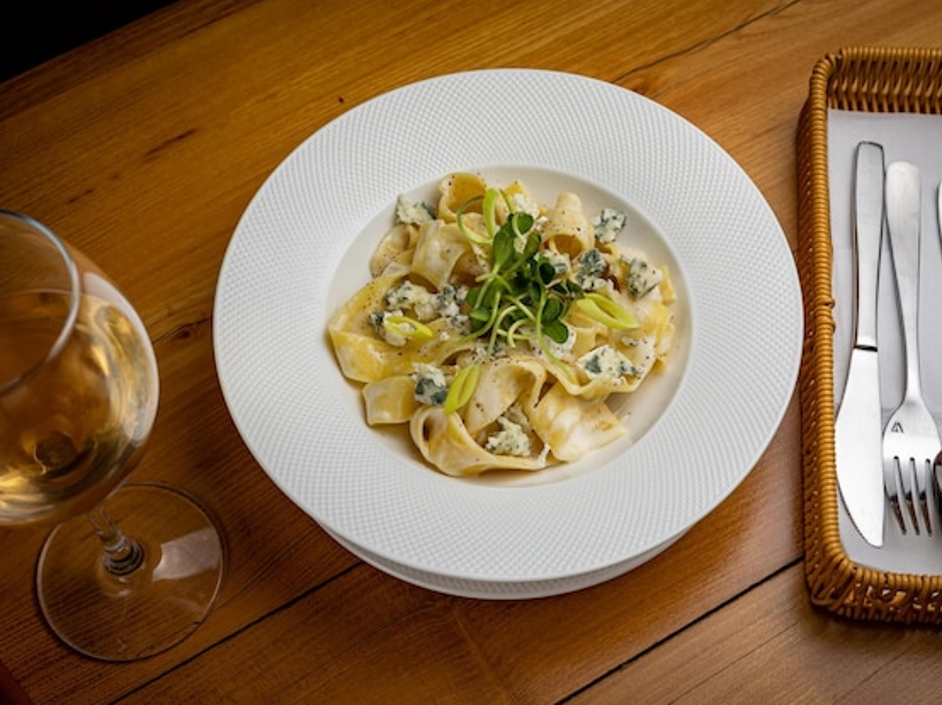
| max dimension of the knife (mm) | 201 |
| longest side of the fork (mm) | 187 |
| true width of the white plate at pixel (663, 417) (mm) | 296 |
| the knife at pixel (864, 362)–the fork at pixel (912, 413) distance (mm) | 38 |
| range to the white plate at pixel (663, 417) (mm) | 825 |
